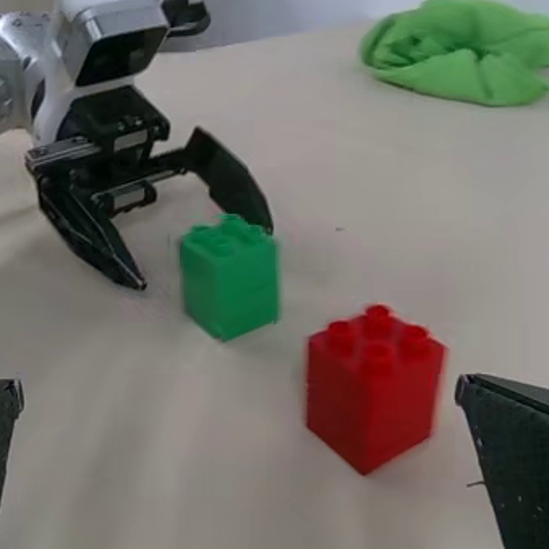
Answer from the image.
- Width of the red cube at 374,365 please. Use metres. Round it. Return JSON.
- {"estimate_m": 0.04}
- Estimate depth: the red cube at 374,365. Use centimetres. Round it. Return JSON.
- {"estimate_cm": 18}
